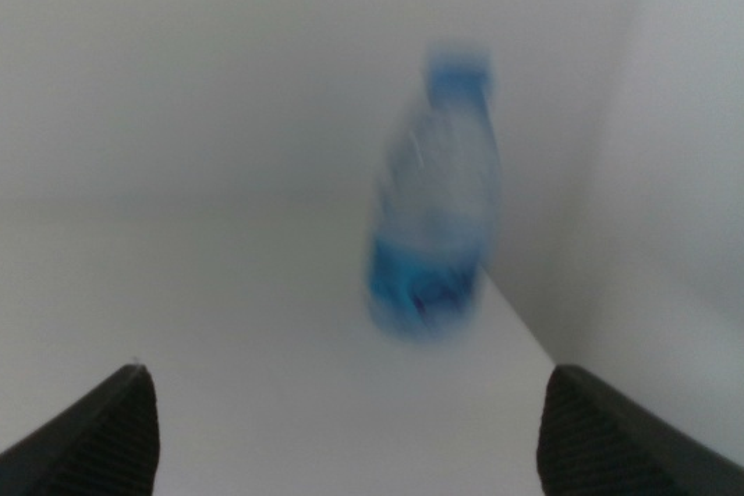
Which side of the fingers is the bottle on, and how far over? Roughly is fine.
It's 6 centimeters right.

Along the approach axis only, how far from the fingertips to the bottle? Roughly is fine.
I'd say 23 centimeters.

